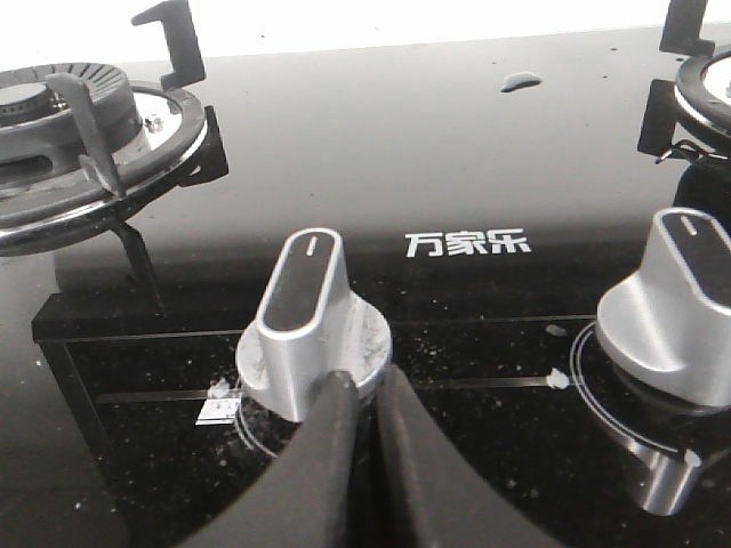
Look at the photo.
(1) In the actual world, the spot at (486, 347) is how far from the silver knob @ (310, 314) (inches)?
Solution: 2.6
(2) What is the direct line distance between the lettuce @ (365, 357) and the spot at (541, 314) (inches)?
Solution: no lettuce in this image
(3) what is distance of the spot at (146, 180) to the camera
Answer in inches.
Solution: 11.0
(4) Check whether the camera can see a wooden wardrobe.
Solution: no
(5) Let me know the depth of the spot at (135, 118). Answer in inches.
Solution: 12.5
